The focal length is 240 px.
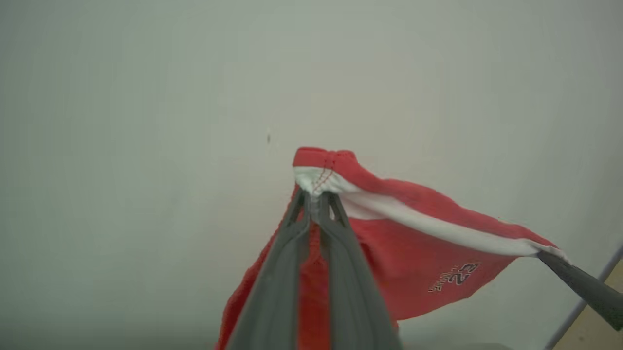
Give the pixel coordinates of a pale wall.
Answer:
(146, 97)

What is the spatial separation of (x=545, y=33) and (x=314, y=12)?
478 mm

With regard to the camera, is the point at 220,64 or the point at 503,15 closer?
the point at 220,64

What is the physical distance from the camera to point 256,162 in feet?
0.994

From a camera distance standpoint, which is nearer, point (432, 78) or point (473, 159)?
point (432, 78)

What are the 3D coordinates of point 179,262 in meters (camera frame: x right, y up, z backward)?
(-0.177, -0.104, -0.308)

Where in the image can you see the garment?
[418, 257]

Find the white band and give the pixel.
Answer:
(437, 226)

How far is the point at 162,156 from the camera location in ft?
0.874

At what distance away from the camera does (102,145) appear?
0.244 m

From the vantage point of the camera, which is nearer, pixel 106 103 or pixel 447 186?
pixel 106 103

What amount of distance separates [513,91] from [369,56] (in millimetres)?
322

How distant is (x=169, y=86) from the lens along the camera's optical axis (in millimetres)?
249

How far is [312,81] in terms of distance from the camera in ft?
0.966

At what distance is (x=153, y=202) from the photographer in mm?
276

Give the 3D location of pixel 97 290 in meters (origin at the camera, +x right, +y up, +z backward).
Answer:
(-0.275, -0.136, -0.284)

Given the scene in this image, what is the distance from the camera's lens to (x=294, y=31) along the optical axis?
0.270m

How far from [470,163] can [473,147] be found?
0.031 m

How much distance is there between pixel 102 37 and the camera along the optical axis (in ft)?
0.715

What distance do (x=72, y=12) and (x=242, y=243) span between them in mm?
307
